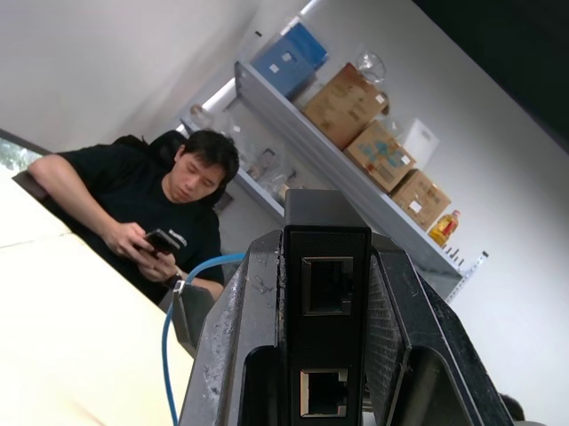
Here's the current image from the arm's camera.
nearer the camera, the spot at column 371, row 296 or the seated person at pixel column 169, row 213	The spot at column 371, row 296
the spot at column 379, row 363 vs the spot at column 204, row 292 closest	The spot at column 379, row 363
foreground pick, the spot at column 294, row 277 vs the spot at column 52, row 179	The spot at column 294, row 277
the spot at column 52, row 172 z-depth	0.818 m
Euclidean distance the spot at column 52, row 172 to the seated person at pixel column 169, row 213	0.361 m
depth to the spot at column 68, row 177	0.840 m
